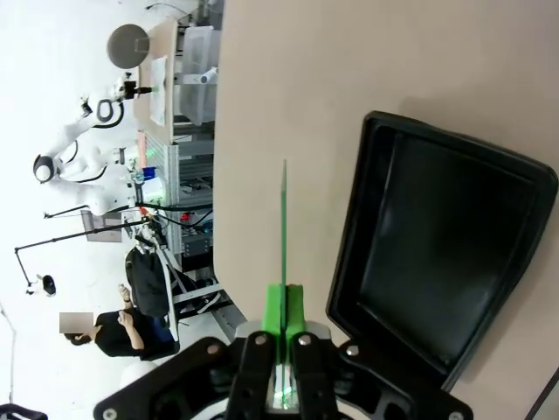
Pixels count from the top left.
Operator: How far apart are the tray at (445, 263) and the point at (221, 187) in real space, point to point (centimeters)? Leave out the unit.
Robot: 39.7
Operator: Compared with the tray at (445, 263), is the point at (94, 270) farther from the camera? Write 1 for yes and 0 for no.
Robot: 1
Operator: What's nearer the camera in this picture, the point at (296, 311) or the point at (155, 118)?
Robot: point at (296, 311)
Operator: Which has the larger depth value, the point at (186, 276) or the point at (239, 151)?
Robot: point at (186, 276)
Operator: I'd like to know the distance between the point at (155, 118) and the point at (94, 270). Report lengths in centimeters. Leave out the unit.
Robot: 195.6
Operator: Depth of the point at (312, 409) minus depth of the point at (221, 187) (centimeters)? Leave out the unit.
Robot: -44.9
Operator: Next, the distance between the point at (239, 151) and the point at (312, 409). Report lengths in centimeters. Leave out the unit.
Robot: 40.7
